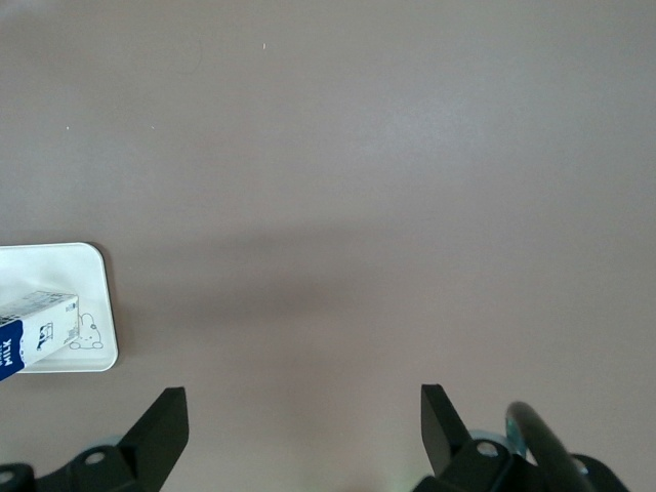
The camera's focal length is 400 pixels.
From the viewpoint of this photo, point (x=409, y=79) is 55.0cm away.
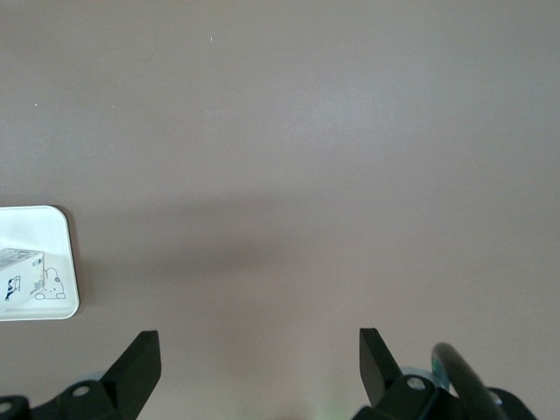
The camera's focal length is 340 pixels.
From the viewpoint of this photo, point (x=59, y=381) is 67.6cm away.
